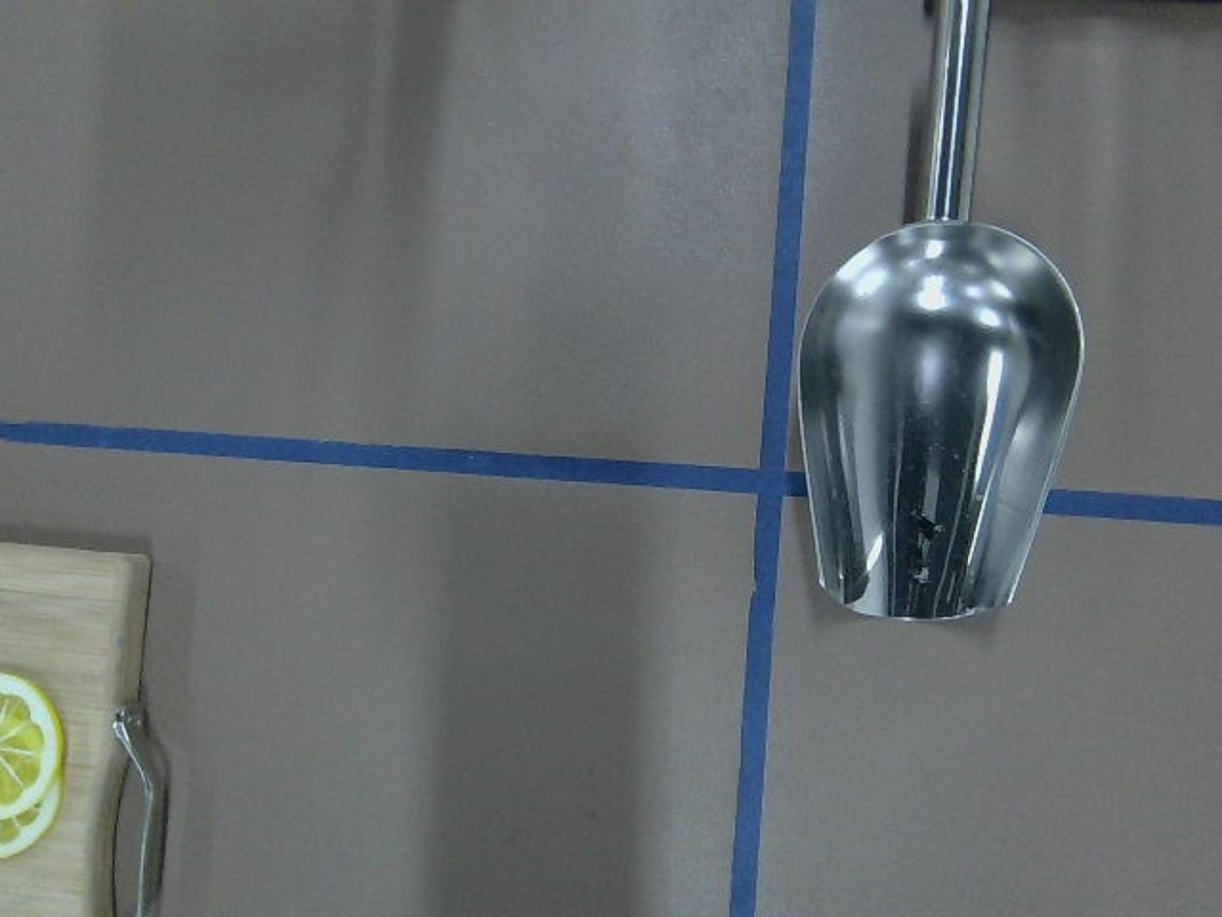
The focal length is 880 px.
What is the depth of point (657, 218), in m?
0.362
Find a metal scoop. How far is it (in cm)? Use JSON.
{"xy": [940, 371], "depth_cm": 30.5}
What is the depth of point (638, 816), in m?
0.351
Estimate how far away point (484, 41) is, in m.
0.374
